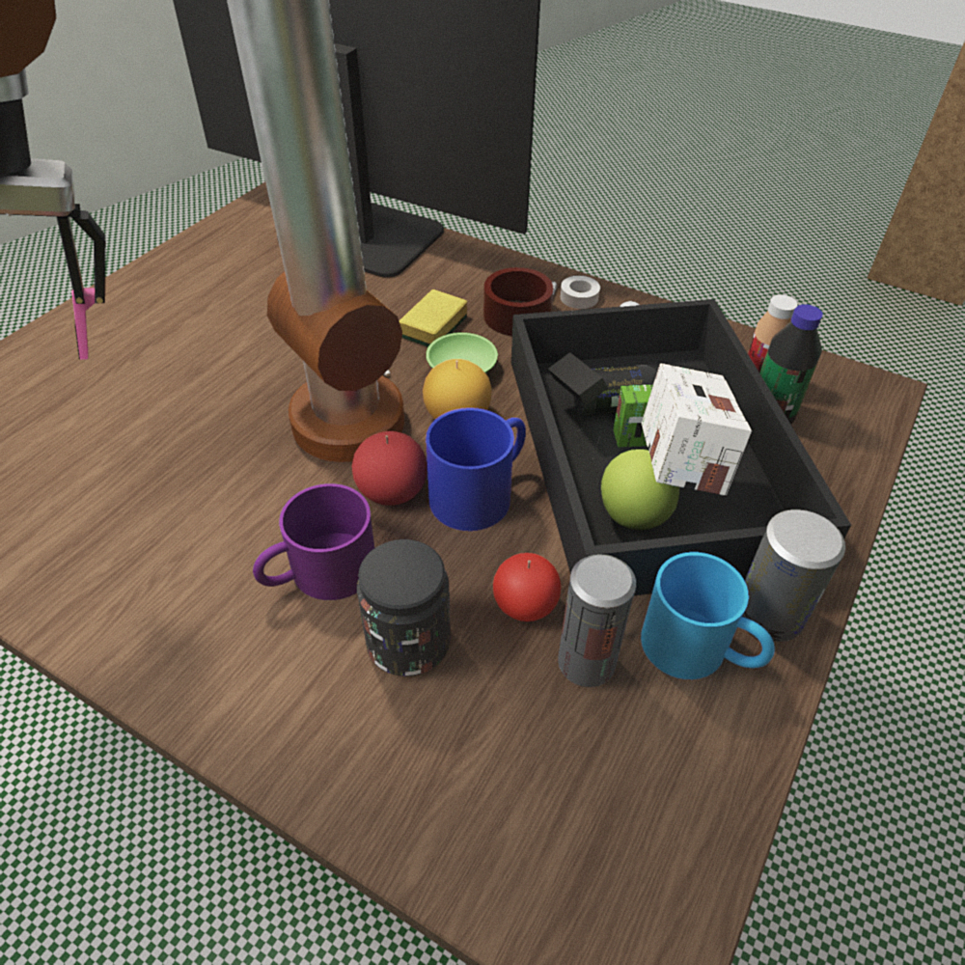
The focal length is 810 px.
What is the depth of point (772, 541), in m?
0.70
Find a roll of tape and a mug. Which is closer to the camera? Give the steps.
Roll of tape: at (582, 297), depth ≈ 113.0 cm
Mug: at (321, 529), depth ≈ 84.3 cm
Depths: 84.3 < 113.0
Closer: mug
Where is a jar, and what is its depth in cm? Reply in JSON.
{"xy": [404, 607], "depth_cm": 66.5}
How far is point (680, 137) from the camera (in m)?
3.38
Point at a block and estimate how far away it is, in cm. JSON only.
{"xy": [578, 378], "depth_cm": 92.2}
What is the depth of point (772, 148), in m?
3.32
